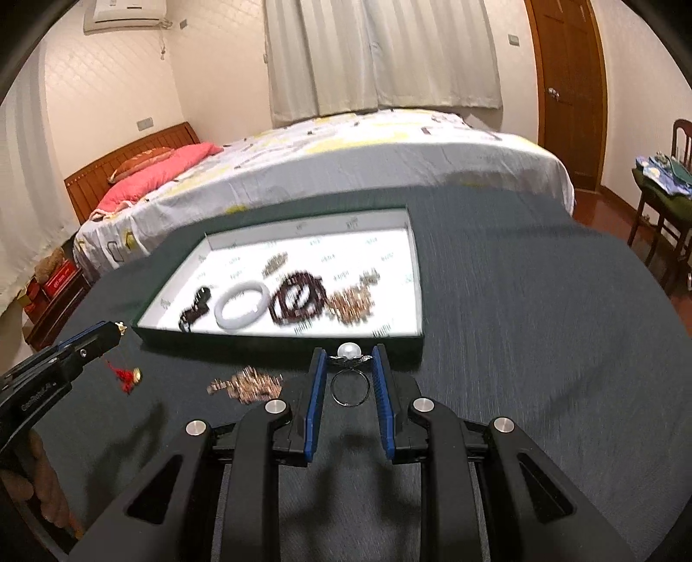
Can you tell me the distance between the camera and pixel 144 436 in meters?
0.168

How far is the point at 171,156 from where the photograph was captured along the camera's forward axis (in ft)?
3.977

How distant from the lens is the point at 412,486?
128mm

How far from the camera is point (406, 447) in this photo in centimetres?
6.1

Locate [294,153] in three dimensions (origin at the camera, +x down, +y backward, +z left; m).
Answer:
(-0.354, -0.612, 0.142)

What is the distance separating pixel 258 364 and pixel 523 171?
0.622 meters

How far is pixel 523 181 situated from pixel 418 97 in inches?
55.20

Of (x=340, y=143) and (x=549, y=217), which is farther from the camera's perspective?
(x=340, y=143)

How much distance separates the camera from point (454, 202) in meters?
0.407

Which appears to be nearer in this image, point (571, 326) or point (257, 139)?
point (571, 326)

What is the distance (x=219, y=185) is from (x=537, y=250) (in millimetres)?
719

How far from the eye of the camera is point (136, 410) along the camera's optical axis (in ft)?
0.623

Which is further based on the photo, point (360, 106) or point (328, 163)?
point (360, 106)

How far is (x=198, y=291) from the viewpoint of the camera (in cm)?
30.0

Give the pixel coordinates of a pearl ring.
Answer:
(349, 373)

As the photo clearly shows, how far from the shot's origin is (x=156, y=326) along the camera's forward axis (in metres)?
0.283

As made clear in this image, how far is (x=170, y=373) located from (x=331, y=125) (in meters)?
1.299

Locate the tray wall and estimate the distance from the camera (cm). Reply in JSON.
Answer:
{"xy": [402, 344], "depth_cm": 18.4}

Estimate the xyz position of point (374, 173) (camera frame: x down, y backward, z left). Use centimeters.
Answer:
(-25.1, -53.1, -5.4)
